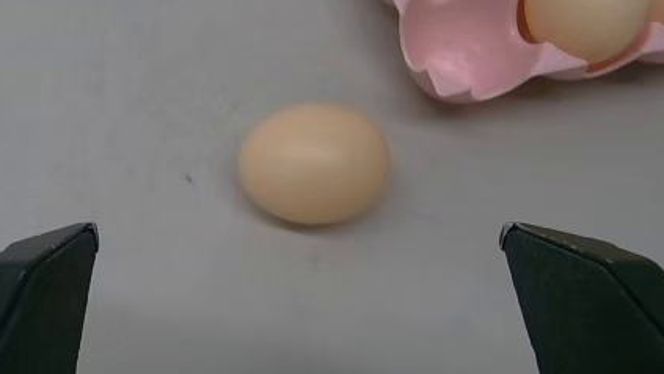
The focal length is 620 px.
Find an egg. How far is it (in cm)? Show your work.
Pixel: (313, 162)
Edge pixels: (237, 164), (388, 164)
Apparent size = 388 - 237 = 151 px
True size ≈ 4.7 cm
Distance from the camera = focal length × true size / apparent size = 620 × 4.7 / 151 = 19.3 cm
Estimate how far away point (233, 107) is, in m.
0.221
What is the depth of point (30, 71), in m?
0.221
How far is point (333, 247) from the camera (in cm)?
19.6
